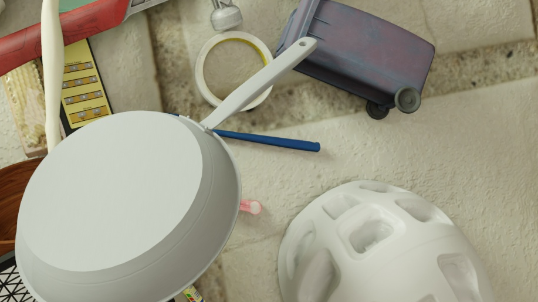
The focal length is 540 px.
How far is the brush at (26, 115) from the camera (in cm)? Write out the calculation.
Edges: (19, 66), (45, 153)
Physical span across the view ≈ 9.8 cm
Span in the image = √((45 - 19)² + (153 - 66)²) = 91 px
Depth = focal length · physical span / span in the image = 540 · 9.8 / 91 = 58.2 cm
